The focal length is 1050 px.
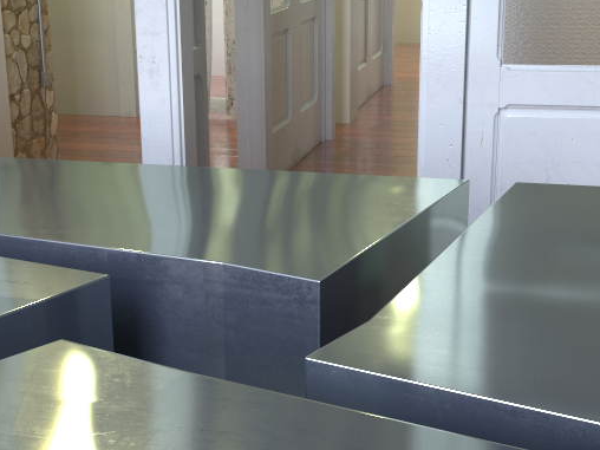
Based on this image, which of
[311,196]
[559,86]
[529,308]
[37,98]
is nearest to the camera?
[529,308]

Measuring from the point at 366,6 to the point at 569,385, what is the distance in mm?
5412

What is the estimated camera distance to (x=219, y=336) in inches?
59.5

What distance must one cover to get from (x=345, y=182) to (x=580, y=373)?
0.84 meters

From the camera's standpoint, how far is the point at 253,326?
1477 mm

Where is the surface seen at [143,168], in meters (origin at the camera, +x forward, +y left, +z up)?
(2.03, 0.31, 0.11)

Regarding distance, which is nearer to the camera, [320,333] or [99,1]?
[320,333]

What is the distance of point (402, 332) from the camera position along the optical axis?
4.04 ft

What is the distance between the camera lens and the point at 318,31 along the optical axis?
5132 millimetres

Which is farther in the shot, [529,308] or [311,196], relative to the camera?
[311,196]

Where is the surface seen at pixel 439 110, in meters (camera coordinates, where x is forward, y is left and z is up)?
(2.79, -0.36, 0.30)

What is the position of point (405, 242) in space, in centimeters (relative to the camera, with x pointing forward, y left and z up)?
(167, -16, -3)

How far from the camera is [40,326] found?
52.6 inches

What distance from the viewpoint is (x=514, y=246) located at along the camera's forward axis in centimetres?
154

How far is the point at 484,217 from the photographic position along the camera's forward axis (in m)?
1.68

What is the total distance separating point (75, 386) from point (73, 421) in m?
0.08

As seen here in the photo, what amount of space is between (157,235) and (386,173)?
125 inches

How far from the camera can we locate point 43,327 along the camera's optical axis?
1338 mm

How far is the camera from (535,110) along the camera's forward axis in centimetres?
276

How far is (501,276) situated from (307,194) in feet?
1.63

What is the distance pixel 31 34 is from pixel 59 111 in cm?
159

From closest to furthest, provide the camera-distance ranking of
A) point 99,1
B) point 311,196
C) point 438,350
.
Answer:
point 438,350, point 311,196, point 99,1

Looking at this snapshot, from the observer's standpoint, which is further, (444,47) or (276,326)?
(444,47)
